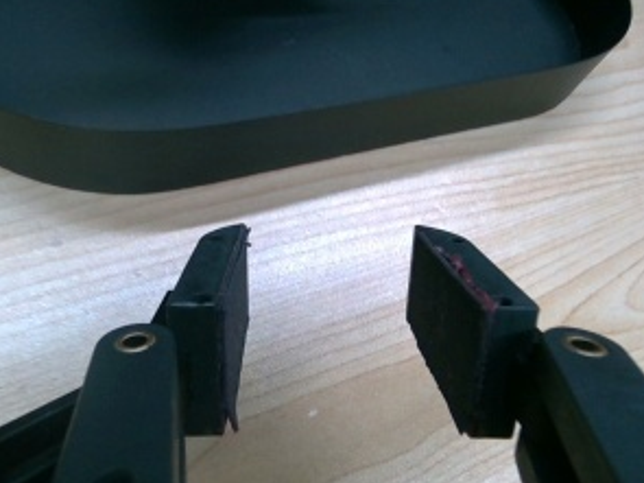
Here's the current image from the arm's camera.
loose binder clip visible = nope
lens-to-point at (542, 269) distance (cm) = 17.0
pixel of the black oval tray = (258, 140)
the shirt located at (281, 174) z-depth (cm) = not in view
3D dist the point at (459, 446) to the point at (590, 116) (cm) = 16.4
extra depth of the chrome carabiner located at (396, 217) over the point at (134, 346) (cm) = not in view
